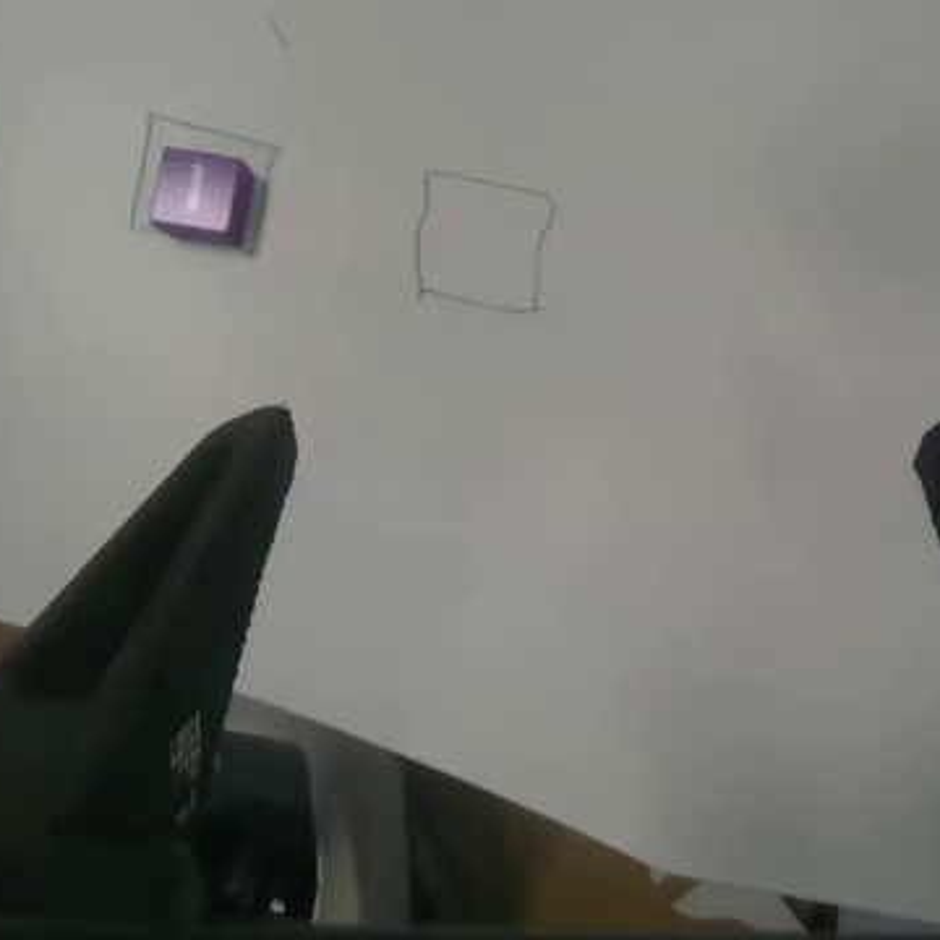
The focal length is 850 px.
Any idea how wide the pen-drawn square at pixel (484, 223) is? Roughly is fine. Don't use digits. two inches
